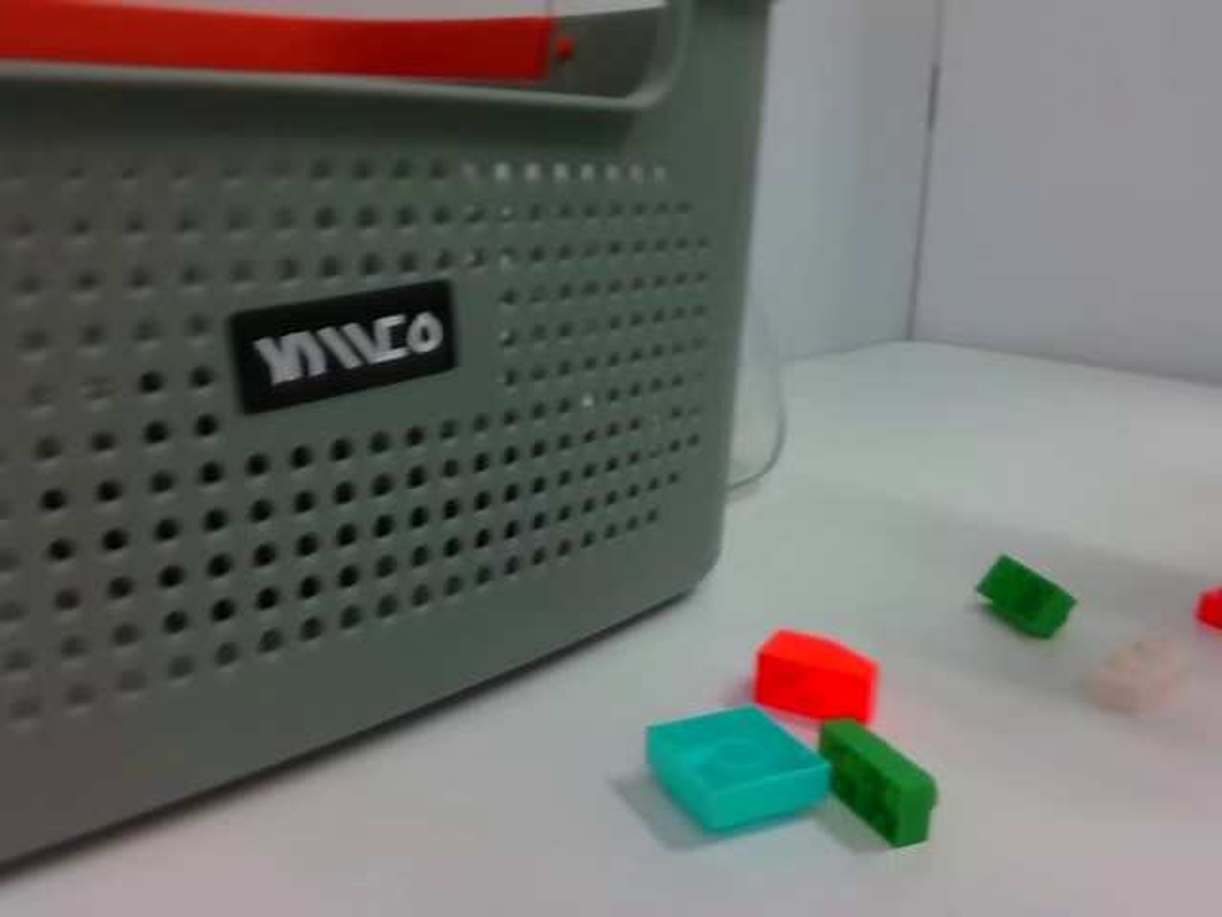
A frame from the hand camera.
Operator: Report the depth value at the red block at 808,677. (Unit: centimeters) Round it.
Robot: 32 centimeters
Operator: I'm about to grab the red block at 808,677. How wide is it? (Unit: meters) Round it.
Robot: 0.02 meters
